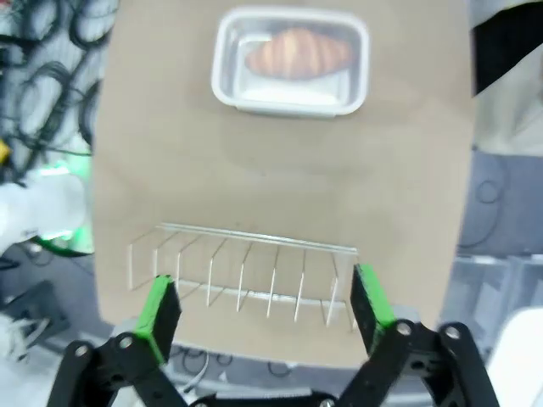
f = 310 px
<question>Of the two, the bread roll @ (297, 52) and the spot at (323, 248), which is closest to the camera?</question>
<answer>The bread roll @ (297, 52) is closer.</answer>
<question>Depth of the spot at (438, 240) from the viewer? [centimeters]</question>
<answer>Close to 41.5 cm.</answer>
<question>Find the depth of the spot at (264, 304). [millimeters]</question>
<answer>It's 459 mm away.</answer>
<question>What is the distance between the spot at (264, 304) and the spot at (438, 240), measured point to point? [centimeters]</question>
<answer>28.3 cm</answer>
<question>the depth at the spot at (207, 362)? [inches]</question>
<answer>Estimated at 60.1 in.</answer>
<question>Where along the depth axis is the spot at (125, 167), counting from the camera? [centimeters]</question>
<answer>45.2 cm.</answer>
